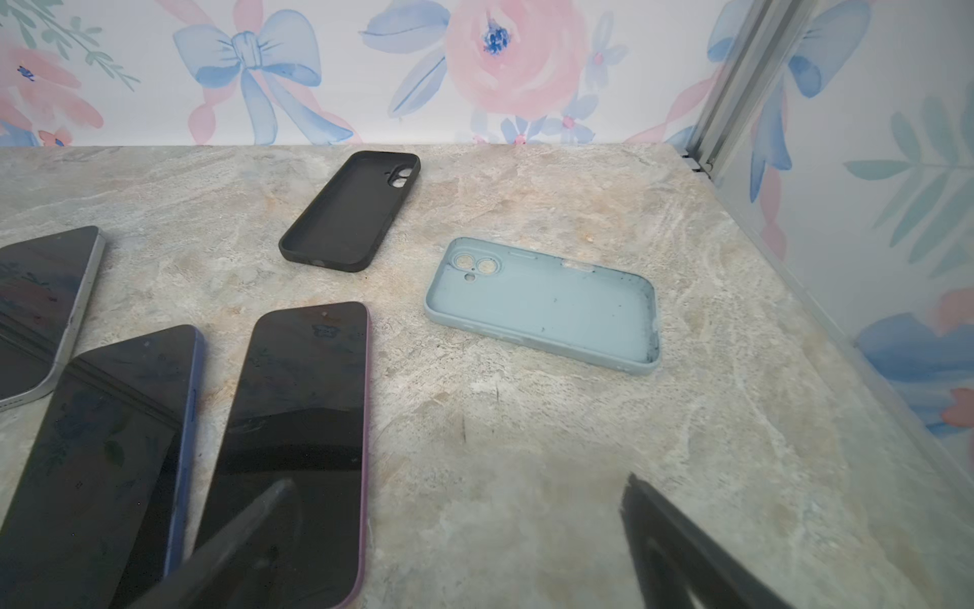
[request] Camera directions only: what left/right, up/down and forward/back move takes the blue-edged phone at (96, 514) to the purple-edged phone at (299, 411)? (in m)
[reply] Right: 0.08 m; up: 0.04 m; forward: 0.03 m
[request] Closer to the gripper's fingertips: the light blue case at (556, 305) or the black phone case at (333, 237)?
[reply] The light blue case
